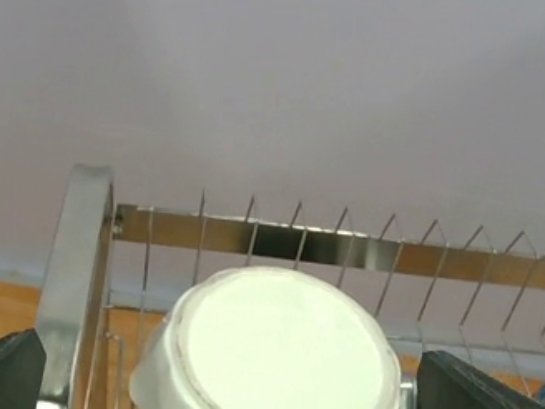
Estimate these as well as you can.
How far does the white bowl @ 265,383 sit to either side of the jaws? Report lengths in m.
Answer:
0.014 m right.
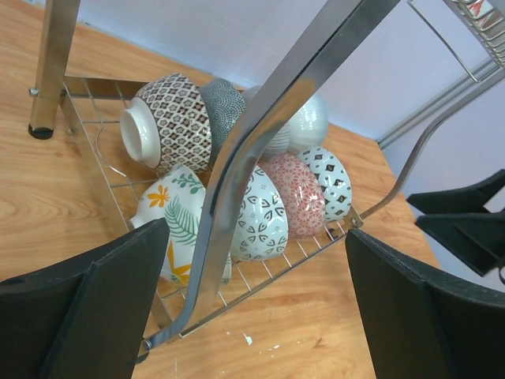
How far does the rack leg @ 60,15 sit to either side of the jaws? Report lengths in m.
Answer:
0.160 m left.
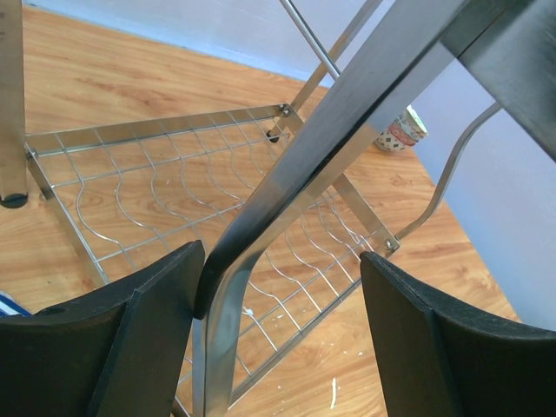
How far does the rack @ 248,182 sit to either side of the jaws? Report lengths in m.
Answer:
0.059 m left.
